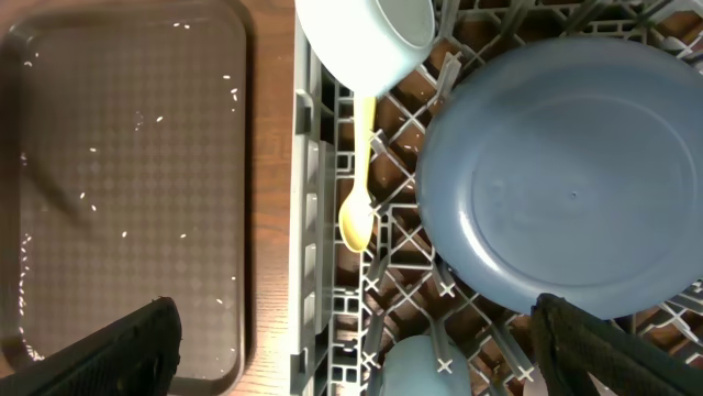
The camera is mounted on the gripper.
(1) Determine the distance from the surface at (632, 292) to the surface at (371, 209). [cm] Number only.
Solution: 19.0
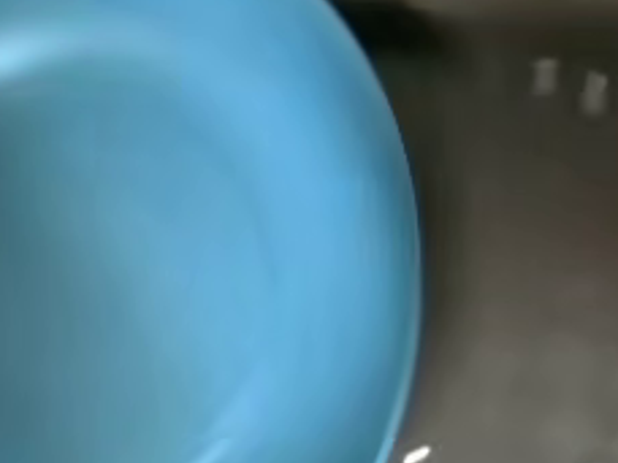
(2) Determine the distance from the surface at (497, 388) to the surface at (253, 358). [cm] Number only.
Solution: 6.4
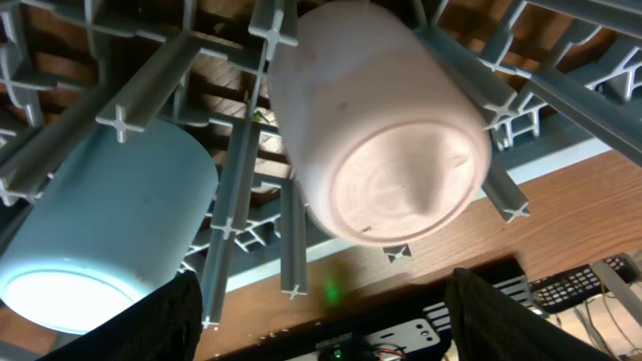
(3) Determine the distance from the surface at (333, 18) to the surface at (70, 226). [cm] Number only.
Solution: 12.6
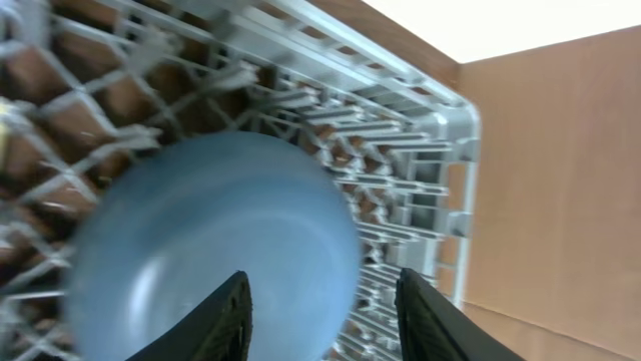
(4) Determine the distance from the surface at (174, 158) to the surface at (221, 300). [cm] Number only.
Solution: 12.8
